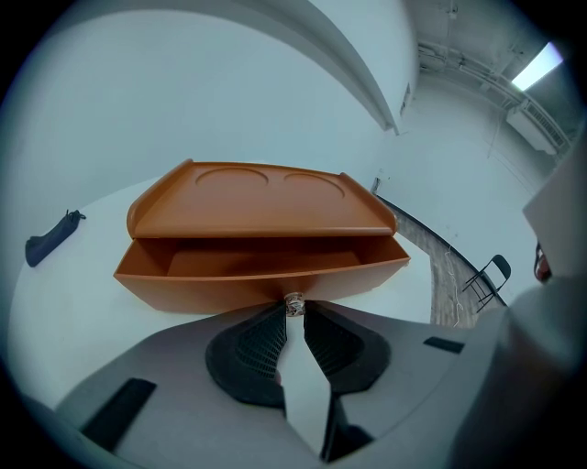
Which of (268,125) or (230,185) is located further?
(268,125)

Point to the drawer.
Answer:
(261, 275)

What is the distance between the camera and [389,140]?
197.5 centimetres

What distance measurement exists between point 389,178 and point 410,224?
1.028m

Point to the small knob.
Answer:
(293,303)

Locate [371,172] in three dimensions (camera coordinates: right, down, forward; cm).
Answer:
(140.9, -114.0, 221.7)

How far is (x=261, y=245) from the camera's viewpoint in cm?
15.4

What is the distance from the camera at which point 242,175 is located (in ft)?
0.508

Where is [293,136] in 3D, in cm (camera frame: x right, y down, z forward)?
(-0.5, -59.6, 73.8)

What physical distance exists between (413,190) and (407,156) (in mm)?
709

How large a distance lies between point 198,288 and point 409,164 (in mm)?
3386

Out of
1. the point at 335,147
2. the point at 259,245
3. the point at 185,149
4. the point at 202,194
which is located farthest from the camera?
the point at 335,147

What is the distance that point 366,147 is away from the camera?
1.514 meters

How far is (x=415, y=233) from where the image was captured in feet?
6.742

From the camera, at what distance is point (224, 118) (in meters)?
0.425

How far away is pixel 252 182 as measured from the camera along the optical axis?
0.483ft

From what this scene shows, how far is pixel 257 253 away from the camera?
0.147 metres

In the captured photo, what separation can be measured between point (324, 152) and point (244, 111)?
74.8cm

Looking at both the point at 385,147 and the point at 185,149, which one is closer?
the point at 185,149
